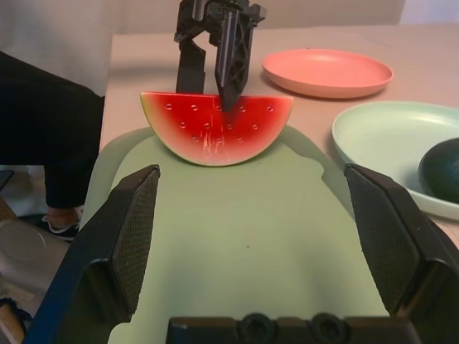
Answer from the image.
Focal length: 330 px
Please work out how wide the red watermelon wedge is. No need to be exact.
roughly 6 cm
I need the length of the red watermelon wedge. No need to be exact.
roughly 11 cm
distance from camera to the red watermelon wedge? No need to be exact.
roughly 27 cm
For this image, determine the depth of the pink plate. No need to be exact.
roughly 47 cm
